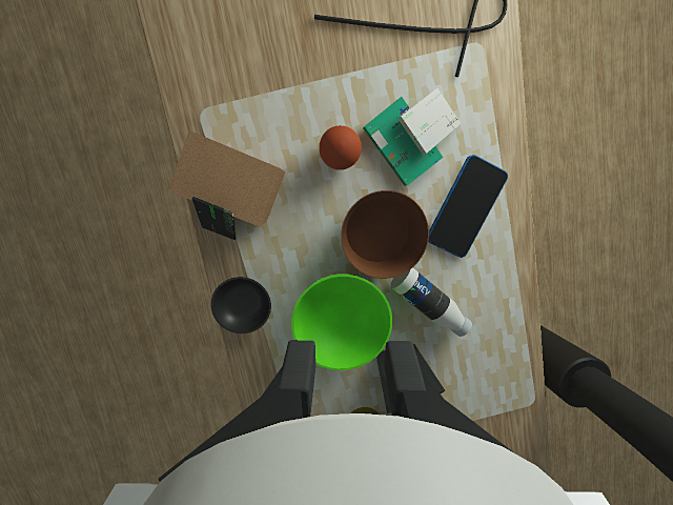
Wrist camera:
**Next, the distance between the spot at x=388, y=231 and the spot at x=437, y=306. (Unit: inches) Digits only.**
5

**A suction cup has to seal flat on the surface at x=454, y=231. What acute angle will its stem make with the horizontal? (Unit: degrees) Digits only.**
90

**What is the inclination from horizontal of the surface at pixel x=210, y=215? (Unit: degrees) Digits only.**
60

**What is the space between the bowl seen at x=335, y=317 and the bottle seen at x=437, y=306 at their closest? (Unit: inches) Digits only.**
1

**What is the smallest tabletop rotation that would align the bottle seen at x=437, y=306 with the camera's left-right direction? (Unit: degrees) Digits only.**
39

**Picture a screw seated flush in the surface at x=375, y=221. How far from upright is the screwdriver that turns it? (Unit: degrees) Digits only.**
0

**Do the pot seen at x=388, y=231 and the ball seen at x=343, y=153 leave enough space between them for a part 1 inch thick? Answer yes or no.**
Yes.

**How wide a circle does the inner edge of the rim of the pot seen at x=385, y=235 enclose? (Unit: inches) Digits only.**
5

